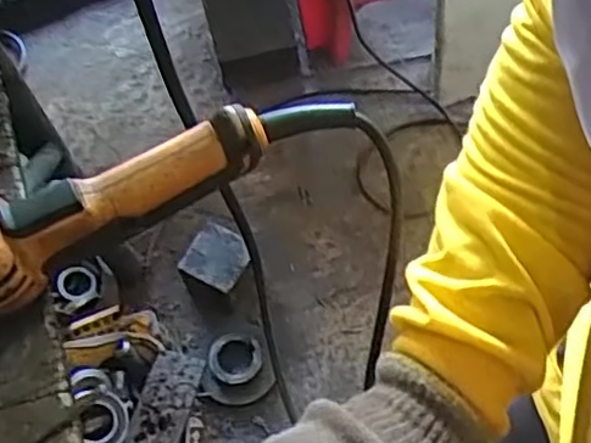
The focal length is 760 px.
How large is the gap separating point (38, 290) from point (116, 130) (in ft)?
3.541

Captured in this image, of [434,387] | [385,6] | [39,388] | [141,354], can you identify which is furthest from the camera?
[385,6]

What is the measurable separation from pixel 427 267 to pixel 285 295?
94.4 centimetres

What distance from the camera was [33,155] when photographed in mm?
849

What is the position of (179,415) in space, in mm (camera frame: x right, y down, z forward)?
(-157, 264, 1046)

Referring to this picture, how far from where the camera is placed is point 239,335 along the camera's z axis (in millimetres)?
1231

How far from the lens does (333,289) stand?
4.264ft

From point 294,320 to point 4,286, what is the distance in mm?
943

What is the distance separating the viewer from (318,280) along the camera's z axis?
4.290 ft

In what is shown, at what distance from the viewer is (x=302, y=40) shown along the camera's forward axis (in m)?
1.465

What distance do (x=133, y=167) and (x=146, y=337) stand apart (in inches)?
30.53

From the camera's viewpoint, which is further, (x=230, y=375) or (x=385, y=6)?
(x=385, y=6)

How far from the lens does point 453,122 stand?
1415mm

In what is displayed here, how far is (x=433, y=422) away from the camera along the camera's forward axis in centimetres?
32.8

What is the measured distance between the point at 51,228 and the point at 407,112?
1.139 m

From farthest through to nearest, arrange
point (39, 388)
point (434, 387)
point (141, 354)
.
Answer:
point (141, 354), point (39, 388), point (434, 387)

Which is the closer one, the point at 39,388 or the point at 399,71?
the point at 39,388

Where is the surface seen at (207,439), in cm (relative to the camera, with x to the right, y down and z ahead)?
(-13.7, 34.3, 120.4)

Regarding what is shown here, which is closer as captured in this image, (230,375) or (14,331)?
(14,331)

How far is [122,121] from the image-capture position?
4.678ft

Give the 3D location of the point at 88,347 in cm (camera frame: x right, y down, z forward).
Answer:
(-28.9, 17.6, 107.7)

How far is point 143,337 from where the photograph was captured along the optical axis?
1113mm

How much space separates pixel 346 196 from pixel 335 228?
0.061 metres
